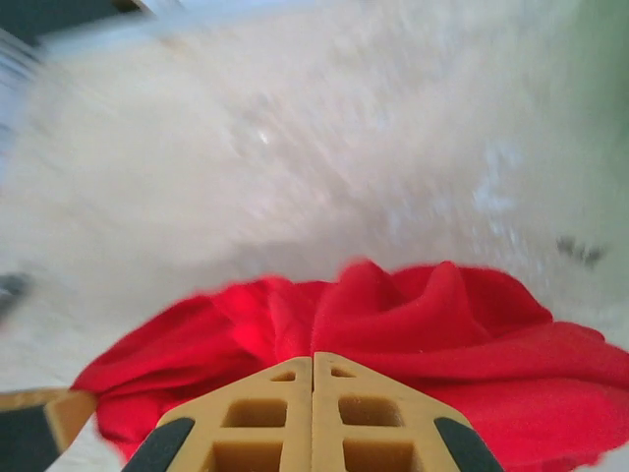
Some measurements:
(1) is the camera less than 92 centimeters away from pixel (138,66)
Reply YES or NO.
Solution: YES
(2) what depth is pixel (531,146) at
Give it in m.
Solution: 0.307
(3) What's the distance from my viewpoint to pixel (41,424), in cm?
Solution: 24.7
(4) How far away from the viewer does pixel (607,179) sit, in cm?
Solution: 28.1
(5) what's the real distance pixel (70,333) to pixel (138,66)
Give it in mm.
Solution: 367
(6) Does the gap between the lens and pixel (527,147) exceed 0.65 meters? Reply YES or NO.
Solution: NO
